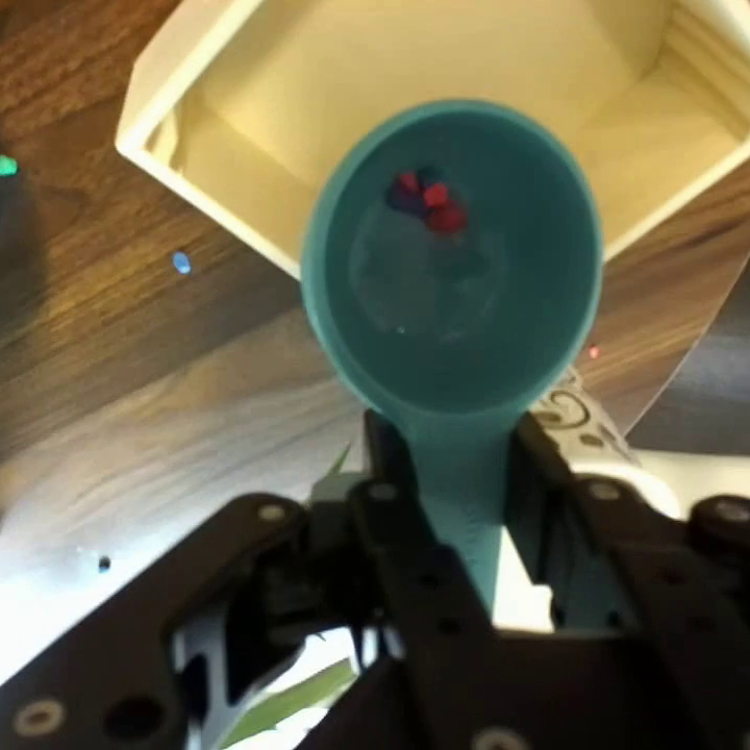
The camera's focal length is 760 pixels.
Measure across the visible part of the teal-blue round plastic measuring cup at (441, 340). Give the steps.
Actual size: about 5.3 cm
Edges: (302, 292), (556, 380)
Size in the image = sqrt((556 - 302)^2 + (380 - 292)^2) = 269 px
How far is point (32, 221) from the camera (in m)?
0.28
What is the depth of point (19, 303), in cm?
30.3
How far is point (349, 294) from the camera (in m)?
0.17
